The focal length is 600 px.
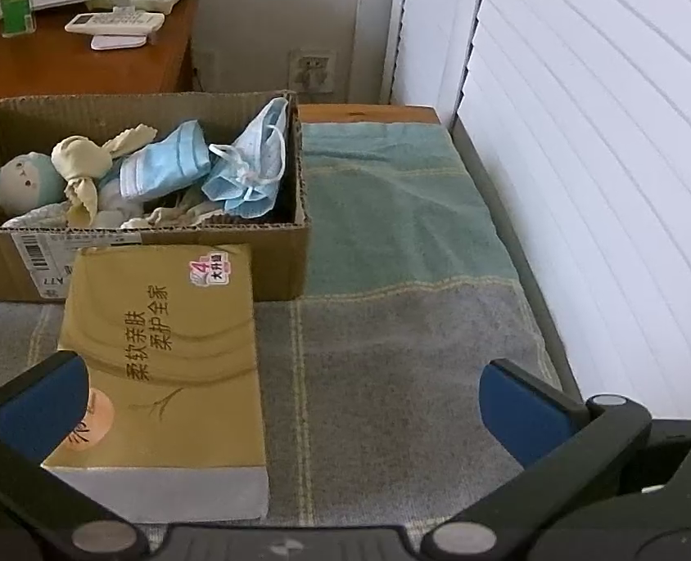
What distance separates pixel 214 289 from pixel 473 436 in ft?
0.505

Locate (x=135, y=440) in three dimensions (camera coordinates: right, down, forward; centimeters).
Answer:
(-8.3, 6.6, 23.1)

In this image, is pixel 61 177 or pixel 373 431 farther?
pixel 61 177

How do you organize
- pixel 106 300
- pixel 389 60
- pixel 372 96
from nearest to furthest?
pixel 106 300
pixel 389 60
pixel 372 96

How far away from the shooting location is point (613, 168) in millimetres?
312

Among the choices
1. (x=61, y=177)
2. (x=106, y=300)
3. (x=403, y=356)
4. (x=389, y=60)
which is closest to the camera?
(x=106, y=300)

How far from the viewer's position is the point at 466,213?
44.1 cm

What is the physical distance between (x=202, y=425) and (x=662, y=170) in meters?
0.243

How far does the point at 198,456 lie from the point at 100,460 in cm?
4.0

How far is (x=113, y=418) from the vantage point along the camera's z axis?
23.5 centimetres

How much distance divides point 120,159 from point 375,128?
0.223m

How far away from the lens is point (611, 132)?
0.313 metres

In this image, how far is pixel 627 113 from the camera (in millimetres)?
294

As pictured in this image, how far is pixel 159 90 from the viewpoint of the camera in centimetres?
64.9

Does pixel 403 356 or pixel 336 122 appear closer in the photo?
pixel 403 356

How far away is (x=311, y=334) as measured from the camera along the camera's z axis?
1.160 feet

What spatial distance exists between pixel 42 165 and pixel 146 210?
7.7 centimetres

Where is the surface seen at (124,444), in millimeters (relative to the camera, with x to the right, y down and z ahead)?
(-88, 68, 229)

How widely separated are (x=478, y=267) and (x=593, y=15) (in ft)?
0.584

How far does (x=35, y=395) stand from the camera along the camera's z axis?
0.100 m

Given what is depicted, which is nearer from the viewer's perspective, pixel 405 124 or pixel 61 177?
pixel 61 177

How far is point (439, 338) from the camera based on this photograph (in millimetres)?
353

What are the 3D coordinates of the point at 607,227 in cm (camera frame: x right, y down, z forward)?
(14.9, -2.7, 32.3)
